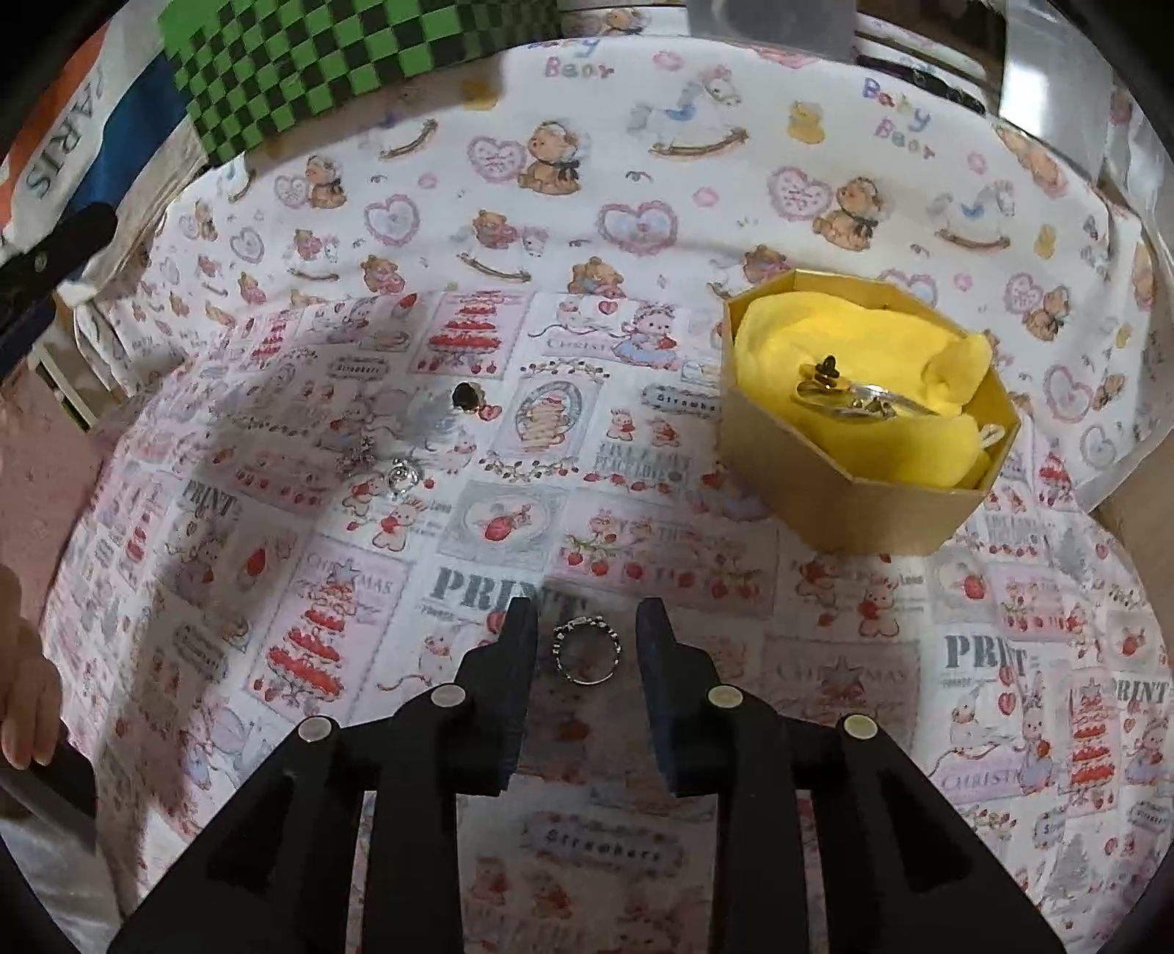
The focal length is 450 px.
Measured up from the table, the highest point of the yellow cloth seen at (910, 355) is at 2.1 inches.
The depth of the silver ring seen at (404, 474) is 6.8 inches.
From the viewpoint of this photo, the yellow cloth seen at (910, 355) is 6.1 inches away.
